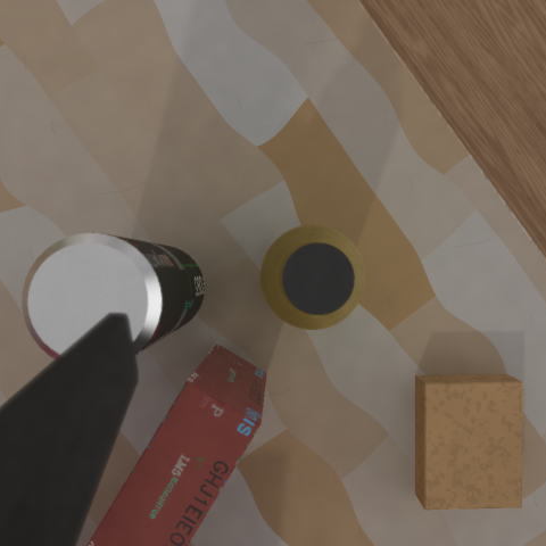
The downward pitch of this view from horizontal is 89°.
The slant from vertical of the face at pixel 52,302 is 90°.
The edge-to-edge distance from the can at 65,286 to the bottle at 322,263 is 3.7 cm.
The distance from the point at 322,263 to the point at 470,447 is 17.4 cm.
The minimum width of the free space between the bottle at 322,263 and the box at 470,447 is 7.0 cm.
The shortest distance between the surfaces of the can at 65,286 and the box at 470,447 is 14.1 cm.
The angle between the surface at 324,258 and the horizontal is 0°.
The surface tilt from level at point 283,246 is 63°.
